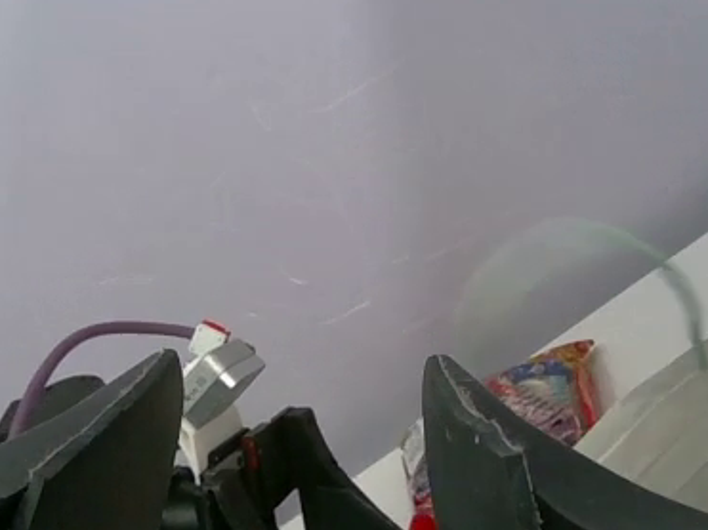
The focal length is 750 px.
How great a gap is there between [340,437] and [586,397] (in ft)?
1.02

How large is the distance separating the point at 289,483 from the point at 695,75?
576 mm

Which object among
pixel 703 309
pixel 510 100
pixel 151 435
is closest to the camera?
pixel 151 435

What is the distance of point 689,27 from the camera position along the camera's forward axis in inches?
28.91

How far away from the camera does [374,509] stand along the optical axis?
0.46m

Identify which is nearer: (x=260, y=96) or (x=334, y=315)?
(x=260, y=96)

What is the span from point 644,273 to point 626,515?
2.645 ft

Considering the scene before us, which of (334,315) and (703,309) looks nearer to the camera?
(703,309)

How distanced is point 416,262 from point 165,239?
0.26m

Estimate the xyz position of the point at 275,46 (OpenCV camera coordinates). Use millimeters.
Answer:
(-72, -200, 689)

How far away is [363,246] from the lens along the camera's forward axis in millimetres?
771

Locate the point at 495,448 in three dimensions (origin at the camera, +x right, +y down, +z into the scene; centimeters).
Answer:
(1.8, 2.3, 9.4)

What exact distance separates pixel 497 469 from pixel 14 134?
693mm

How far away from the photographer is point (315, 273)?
2.542 feet

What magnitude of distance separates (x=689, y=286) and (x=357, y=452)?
399 millimetres

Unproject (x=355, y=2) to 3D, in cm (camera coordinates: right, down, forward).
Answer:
(0.1, -23.8, 68.5)

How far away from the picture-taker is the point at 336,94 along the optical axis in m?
0.71

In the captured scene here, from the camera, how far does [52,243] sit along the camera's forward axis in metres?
0.72

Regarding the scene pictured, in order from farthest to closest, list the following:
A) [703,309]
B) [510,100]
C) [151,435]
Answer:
[510,100], [703,309], [151,435]

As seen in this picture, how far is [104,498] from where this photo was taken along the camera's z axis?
98 mm

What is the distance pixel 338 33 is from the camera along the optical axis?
2.271ft

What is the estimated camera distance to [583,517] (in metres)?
0.07
